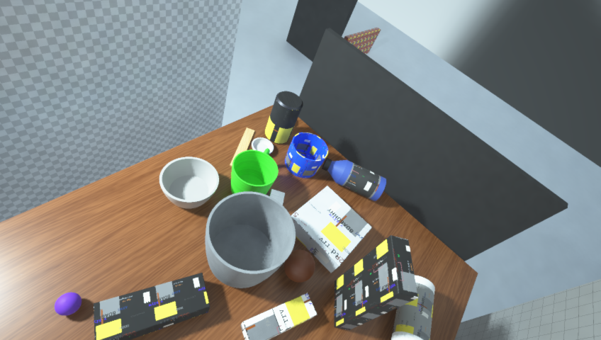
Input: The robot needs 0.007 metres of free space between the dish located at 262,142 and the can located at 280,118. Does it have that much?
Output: yep
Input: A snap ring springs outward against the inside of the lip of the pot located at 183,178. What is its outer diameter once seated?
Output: about 0.097 metres
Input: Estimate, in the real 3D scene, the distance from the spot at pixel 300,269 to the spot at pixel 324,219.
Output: about 0.127 metres
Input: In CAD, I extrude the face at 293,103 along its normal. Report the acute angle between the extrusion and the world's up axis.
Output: about 1 degree
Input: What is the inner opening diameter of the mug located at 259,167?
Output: about 0.087 metres
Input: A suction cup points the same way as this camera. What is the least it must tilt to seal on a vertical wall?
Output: about 47 degrees
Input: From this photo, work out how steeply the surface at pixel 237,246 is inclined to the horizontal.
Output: about 0 degrees
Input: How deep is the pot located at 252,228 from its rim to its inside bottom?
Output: about 0.097 metres
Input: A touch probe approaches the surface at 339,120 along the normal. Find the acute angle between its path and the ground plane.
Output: about 0 degrees
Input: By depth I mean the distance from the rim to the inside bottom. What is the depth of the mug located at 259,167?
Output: about 0.073 metres
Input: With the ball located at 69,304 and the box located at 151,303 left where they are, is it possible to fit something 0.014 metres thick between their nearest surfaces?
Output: yep
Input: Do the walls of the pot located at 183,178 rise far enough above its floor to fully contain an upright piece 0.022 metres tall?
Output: yep
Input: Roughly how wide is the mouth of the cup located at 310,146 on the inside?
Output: about 0.085 metres
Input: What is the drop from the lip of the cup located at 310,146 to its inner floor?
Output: about 0.067 metres
